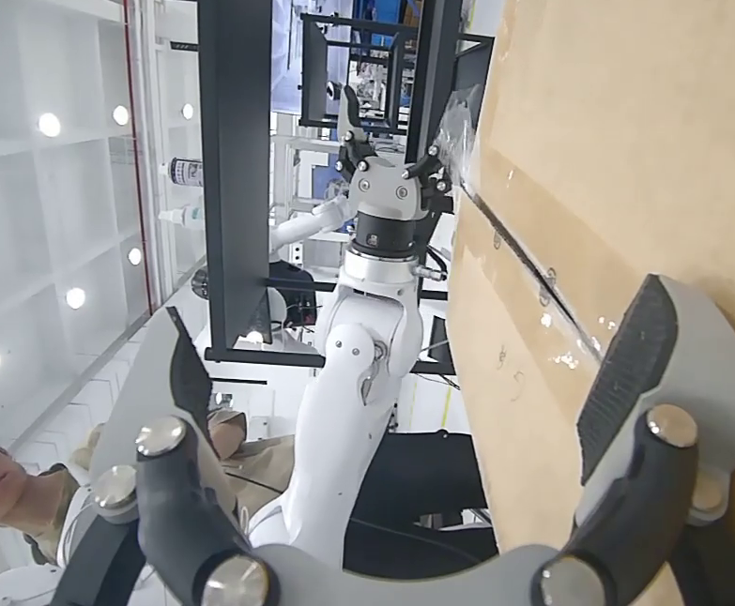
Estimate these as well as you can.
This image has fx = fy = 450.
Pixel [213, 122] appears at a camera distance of 65.4cm.
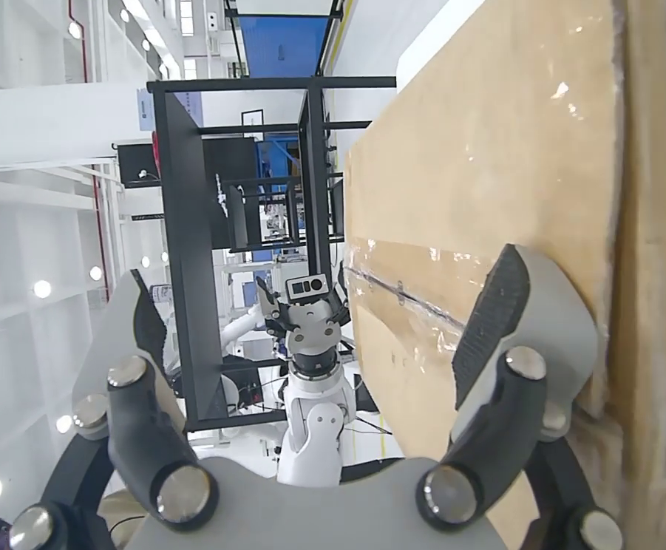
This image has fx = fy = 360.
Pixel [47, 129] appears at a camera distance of 303.1cm.
